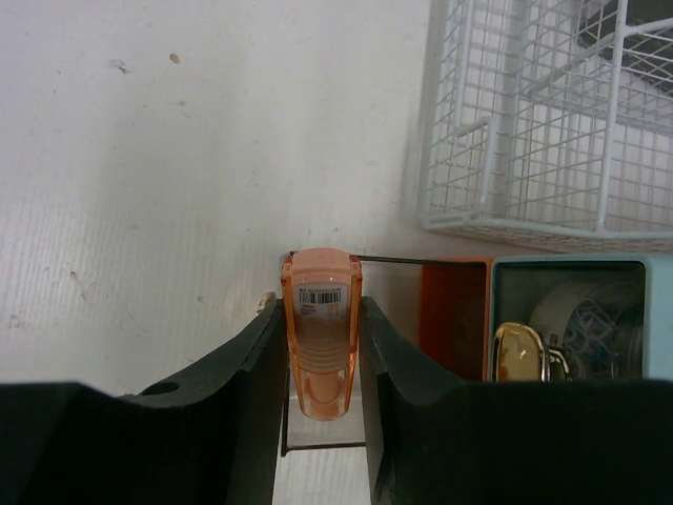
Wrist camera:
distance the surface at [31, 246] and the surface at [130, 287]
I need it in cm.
around 5.1 cm
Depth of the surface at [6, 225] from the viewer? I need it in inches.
around 7.9 in
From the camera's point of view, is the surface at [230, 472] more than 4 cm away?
yes
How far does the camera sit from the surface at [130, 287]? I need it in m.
around 0.213 m
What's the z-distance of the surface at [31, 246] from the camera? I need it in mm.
around 204 mm
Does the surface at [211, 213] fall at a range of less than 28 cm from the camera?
yes
